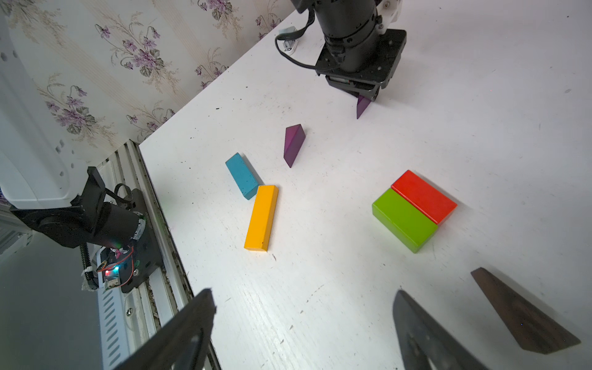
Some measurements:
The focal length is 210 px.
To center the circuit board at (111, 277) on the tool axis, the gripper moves 296 millimeters to the left and 181 millimeters down.
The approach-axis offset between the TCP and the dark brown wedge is 39 millimeters.
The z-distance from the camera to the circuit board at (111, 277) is 327 millimeters.
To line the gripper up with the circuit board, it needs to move 296 millimeters to the left.
